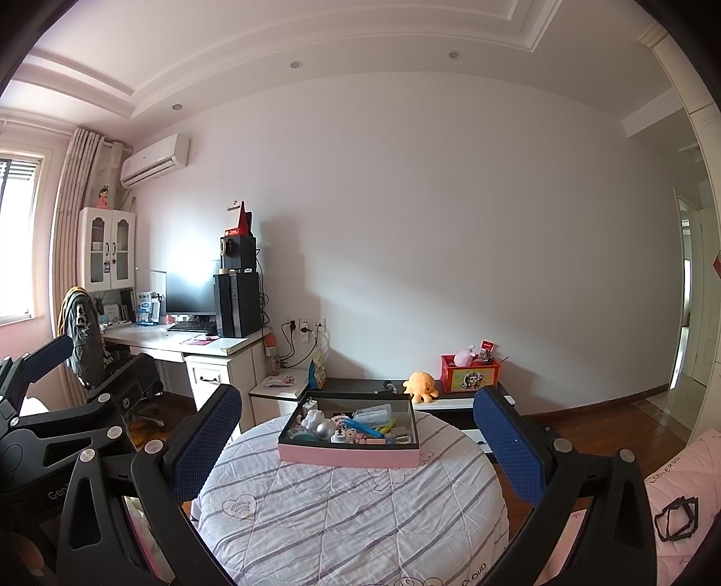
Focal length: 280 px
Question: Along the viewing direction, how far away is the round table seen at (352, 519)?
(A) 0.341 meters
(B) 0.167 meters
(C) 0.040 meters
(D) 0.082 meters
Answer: A

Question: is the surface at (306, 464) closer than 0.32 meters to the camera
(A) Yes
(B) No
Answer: B

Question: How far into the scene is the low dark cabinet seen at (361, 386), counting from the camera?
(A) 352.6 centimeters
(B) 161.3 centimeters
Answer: B

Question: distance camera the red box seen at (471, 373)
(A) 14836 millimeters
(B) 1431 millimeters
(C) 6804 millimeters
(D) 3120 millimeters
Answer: B

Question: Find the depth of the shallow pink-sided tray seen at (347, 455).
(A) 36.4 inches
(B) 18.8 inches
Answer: B

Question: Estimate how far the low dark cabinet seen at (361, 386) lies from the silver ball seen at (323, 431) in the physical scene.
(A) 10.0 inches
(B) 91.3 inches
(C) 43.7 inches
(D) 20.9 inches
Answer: C

